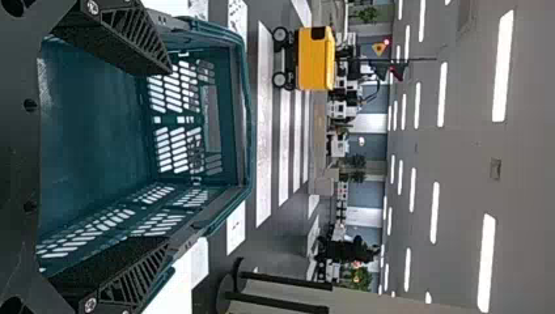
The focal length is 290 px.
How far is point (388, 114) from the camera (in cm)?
1340.2
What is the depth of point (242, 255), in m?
2.828
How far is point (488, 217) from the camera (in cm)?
348.3
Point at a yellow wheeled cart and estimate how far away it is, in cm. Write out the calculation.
Position in the image: (317, 59)
Opposite edges: (303, 28), (303, 89)
Size in pixels = 89 - 28 = 61 px
True size ≈ 71.2 cm
Depth = focal length × true size / size in pixels = 290 × 71.2 / 61 = 338.5 cm
